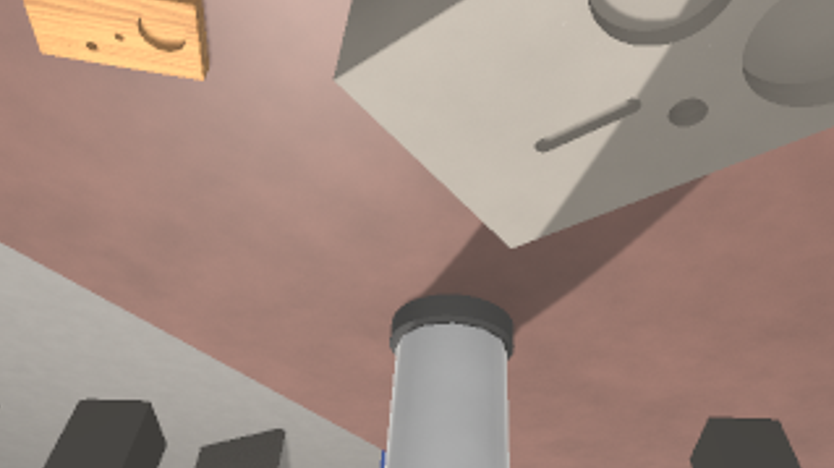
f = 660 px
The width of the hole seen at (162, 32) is 0.8in.
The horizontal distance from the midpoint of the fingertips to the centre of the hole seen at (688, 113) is 4.0in.
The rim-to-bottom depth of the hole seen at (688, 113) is 0.4in.
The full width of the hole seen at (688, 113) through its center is 0.5in.
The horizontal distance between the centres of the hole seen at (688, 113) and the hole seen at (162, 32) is 8.3in.
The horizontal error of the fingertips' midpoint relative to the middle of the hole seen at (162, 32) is 5.6in.
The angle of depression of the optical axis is 38°.
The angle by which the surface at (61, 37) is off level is 0°.
